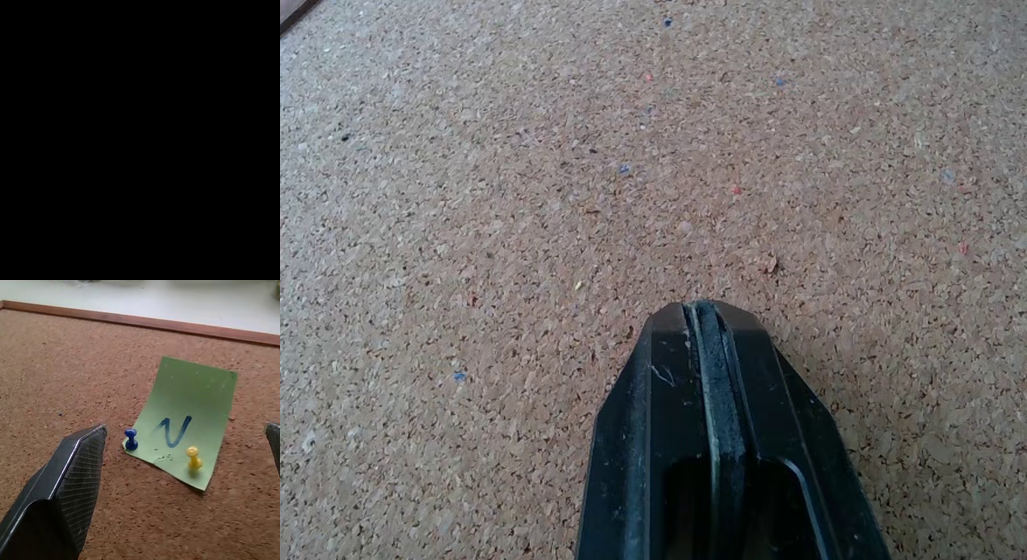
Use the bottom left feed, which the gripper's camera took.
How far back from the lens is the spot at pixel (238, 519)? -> The depth is 10.1 cm.
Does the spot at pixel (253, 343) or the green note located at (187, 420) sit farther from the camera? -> The spot at pixel (253, 343).
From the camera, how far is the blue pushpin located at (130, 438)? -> It's 13.0 cm away.
